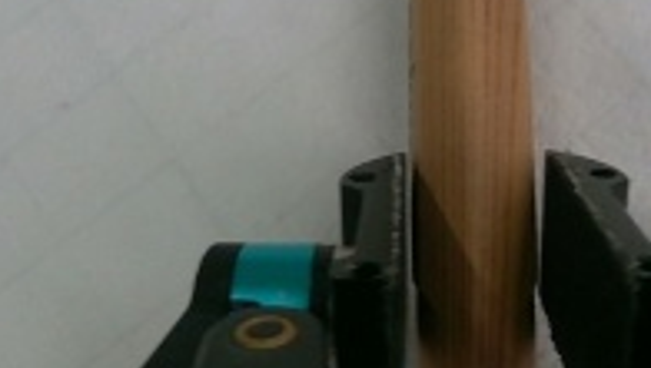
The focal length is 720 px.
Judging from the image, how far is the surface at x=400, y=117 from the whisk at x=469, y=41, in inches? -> Somewhere around 1.2 inches.
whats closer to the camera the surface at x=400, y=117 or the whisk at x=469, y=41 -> The whisk at x=469, y=41 is closer to the camera.
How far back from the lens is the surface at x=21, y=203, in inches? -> It's about 5.5 inches away.
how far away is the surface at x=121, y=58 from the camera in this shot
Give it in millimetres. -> The surface at x=121, y=58 sits about 140 millimetres away.
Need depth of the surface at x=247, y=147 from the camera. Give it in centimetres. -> Its depth is about 13.2 centimetres.
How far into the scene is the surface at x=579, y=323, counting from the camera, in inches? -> I'd estimate 3.2 inches.
